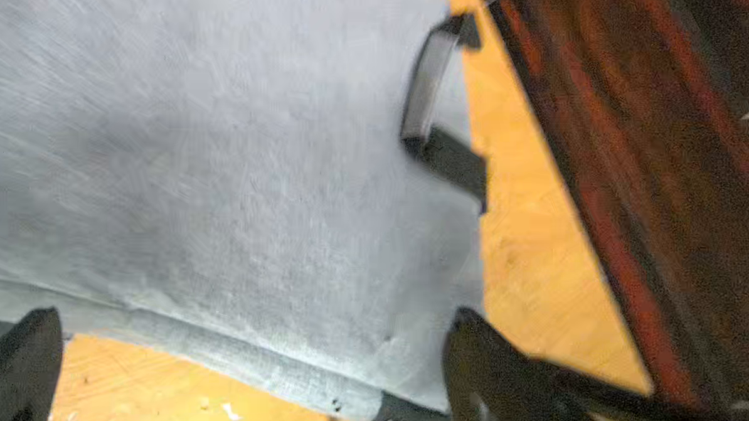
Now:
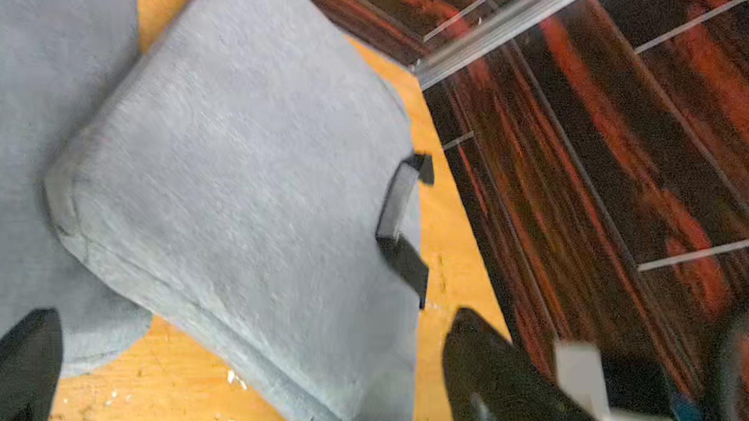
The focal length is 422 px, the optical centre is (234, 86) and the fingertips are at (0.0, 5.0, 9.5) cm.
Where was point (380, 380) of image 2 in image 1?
[431, 323]
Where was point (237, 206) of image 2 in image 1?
[182, 146]
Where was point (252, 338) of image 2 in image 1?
[224, 327]
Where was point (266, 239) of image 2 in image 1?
[234, 184]
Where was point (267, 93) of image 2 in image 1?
out of view
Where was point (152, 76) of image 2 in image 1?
out of view
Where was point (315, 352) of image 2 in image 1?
[328, 317]
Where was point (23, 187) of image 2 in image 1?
out of view
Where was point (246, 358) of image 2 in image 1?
[219, 355]
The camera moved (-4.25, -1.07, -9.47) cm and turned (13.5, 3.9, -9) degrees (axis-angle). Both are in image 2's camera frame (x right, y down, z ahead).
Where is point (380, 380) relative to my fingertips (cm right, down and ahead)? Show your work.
In image 1: (431, 323)
Lens distortion: small
With the camera's turn undone = (431, 323) rotated by (-13.5, -3.9, 9) degrees = (377, 500)
Disparity in y = 500 - 380 = 120 px
Pixels from centre = 500 - 86 = 414 px
Depth = (focal length * move down - pixels from centre * move ahead) / disparity = (422 * (-1.07) - 414 * (-9.47)) / 120 = (-451.54 - (-3920.58)) / 120 = 3469.04 / 120 = 28.9 cm
Right of the camera: about 10.0 cm
Down from the camera: about 18.9 cm
From the fingertips = (right, down, depth) - fingertips = (10.0, 18.9, 28.9) - (0.0, 5.0, 9.5) = (10.0, 13.9, 19.4) cm
Would closing now pinch that exact spot? no
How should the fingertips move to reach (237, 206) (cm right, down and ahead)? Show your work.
In image 1: (182, 146)
Lens distortion: small
With the camera's turn undone = (182, 146) rotated by (-13.5, -3.9, 9) degrees = (131, 242)
Disparity in x = 131 - 237 = -106 px
Pixels from centre = 131 - 234 = -103 px
Depth = (focal length * move right - pixels from centre * move ahead) / disparity = (422 * (-4.25) - (-103) * (-9.47)) / (-106) = (-1793.5 - 975.41) / (-106) = -2768.91 / (-106) = 26.1 cm
Right of the camera: about 0.2 cm
Down from the camera: about 6.9 cm
From the fingertips = (right, down, depth) - fingertips = (0.2, 6.9, 26.1) - (0.0, 5.0, 9.5) = (0.2, 1.9, 16.6) cm
Would closing now pinch that exact spot? no
